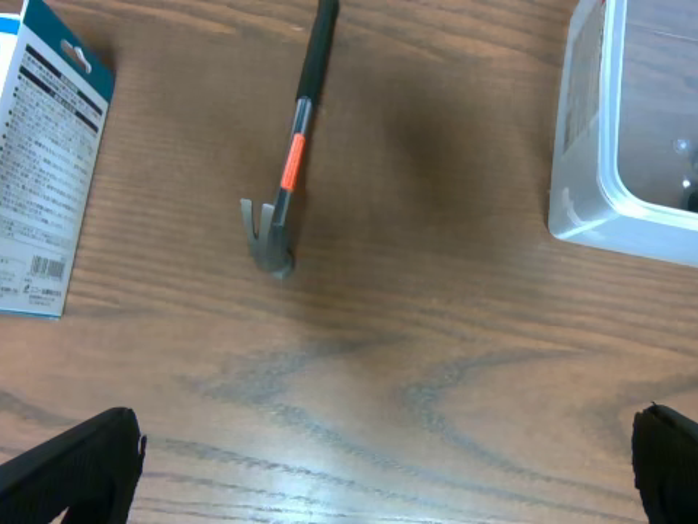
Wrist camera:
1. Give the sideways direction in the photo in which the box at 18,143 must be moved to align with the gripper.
right
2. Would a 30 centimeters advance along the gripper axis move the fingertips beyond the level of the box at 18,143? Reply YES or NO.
YES
